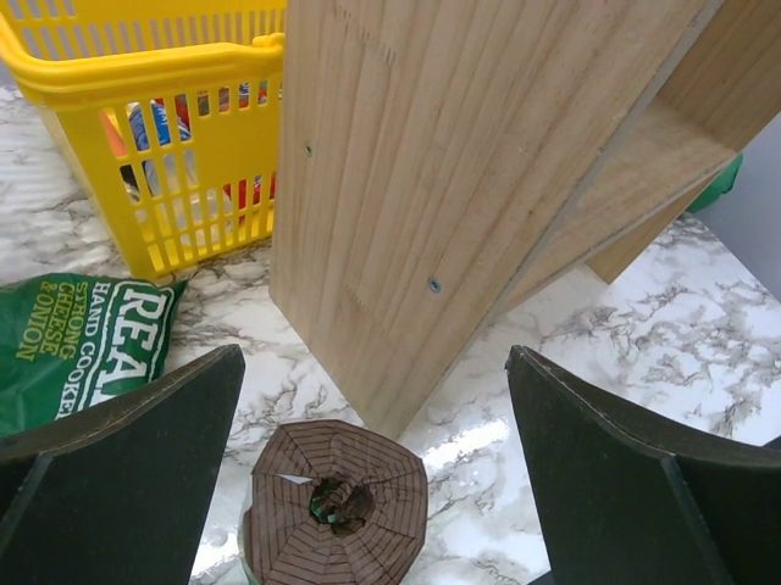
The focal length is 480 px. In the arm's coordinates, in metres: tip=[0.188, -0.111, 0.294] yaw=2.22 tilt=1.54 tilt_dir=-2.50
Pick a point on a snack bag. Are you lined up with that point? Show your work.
Snack bag: at (86, 340)
Spot straight below the gripper: (314, 506)
Error right in the image: about -0.188 m
Error up in the image: about 0.129 m
Image right, in the arm's axes = (cos(yaw), sin(yaw)) = (cos(2.22), sin(2.22)) = (-0.605, 0.797)
Image up, in the arm's axes = (-sin(yaw), cos(yaw)) = (-0.797, -0.605)
Move = error right * image right + error up * image up = -0.188 * (-0.605, 0.797) + 0.129 * (-0.797, -0.605) = (0.011, -0.228) m
New position = tip + move = (0.188, -0.111) + (0.011, -0.228) = (0.199, -0.339) m
Length of the move = sqrt(0.011^2 + (-0.228)^2) = 0.228 m
Lined up (within 0.02 m)? 0.228 >= 0.02, so no
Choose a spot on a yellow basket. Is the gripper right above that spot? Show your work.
Yellow basket: at (183, 73)
Spot straight below the gripper: (314, 506)
Error right in the image: about -0.115 m
Error up in the image: about 0.212 m
Image right, in the arm's axes = (cos(yaw), sin(yaw)) = (cos(2.22), sin(2.22)) = (-0.605, 0.797)
Image up, in the arm's axes = (-sin(yaw), cos(yaw)) = (-0.797, -0.605)
Move = error right * image right + error up * image up = -0.115 * (-0.605, 0.797) + 0.212 * (-0.797, -0.605) = (-0.099, -0.220) m
New position = tip + move = (0.188, -0.111) + (-0.099, -0.220) = (0.089, -0.331) m
Length of the move = sqrt((-0.099)^2 + (-0.220)^2) = 0.241 m
Lined up (within 0.02 m)? 0.241 >= 0.02, so no
